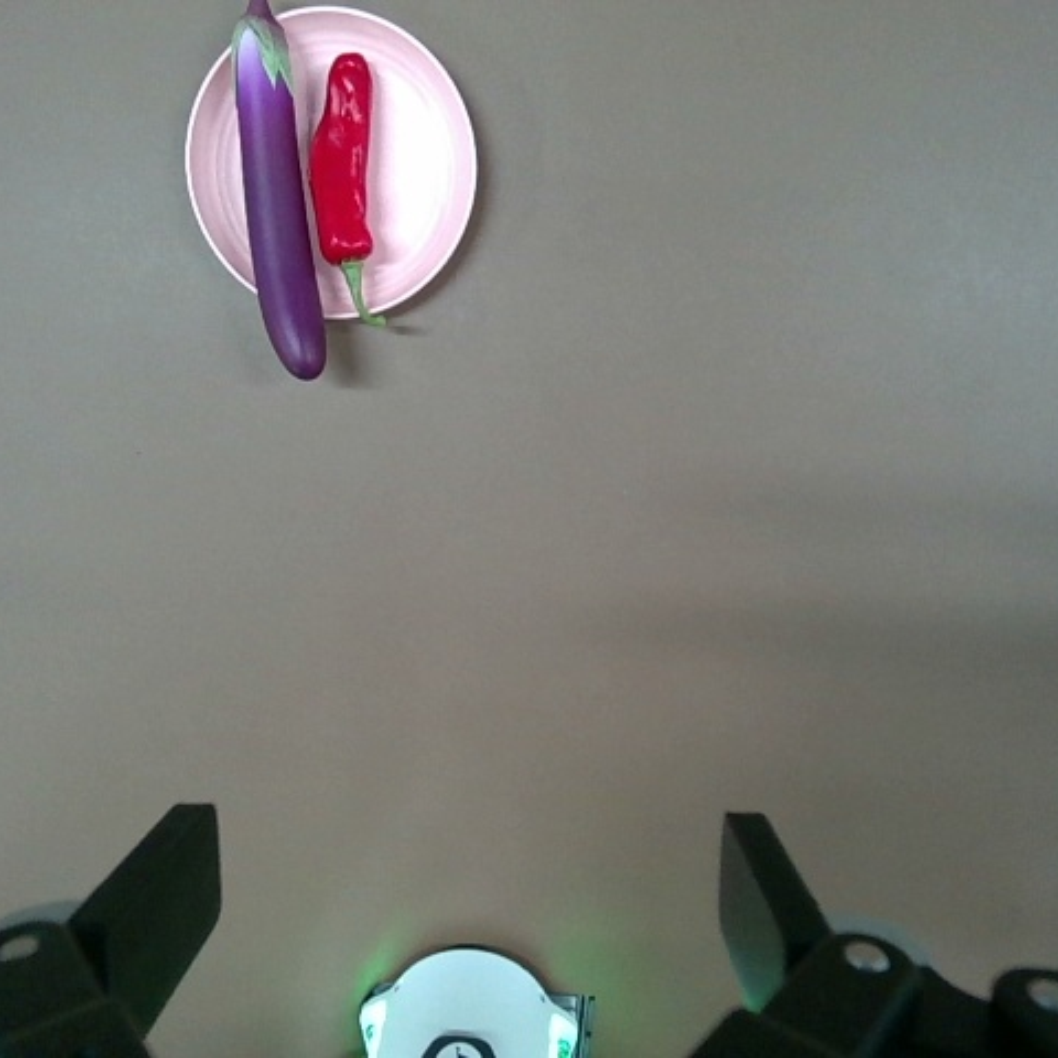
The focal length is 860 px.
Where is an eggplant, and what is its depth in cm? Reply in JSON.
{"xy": [281, 241], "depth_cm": 54.5}
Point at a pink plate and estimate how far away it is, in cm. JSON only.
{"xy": [422, 177], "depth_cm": 58.8}
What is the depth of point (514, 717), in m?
0.68
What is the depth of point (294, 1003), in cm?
74.4
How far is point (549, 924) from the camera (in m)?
0.72
